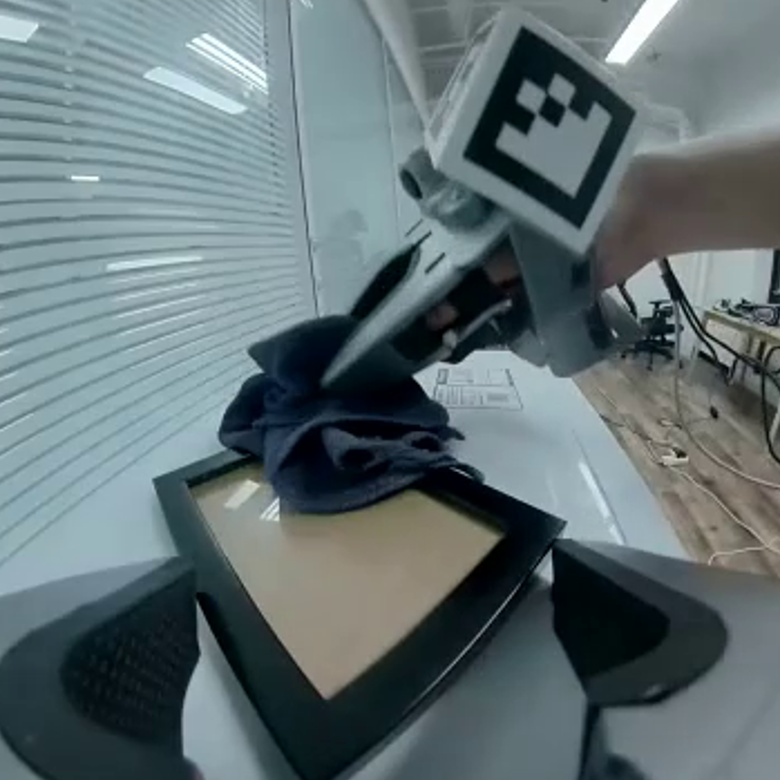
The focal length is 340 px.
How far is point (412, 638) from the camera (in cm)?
7.7
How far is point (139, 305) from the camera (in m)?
0.372
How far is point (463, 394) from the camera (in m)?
0.259
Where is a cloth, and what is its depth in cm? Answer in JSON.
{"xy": [407, 432], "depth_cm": 17.1}
